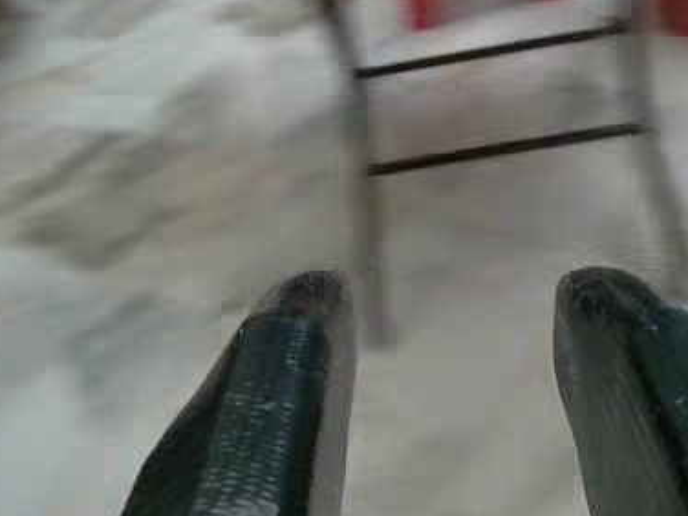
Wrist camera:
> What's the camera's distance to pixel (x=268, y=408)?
6.6 centimetres
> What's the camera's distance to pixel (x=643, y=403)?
6.7 centimetres
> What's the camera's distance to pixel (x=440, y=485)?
88.2 centimetres
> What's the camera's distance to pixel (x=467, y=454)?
89.8 centimetres
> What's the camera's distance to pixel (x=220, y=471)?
6.1 centimetres
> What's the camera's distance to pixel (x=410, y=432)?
93.1 centimetres
